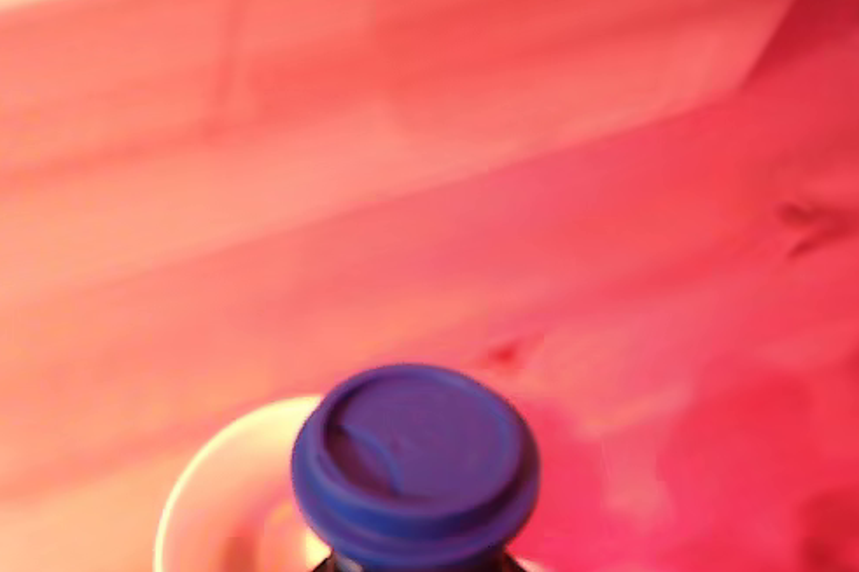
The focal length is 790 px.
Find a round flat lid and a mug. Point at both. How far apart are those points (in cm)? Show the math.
Round flat lid: at (413, 495), depth ≈ 9.0 cm
Mug: at (188, 557), depth ≈ 21.4 cm
Gap across the image ≈ 6.4 cm
Depth gap = 21.4 − 9.0 = 12.4 cm
Distance = √(gap across the image² + depth gap²) = √(6.4² + 12.4²) = 14.0 cm
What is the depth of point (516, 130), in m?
0.333
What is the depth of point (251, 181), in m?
0.318
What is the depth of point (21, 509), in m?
0.282
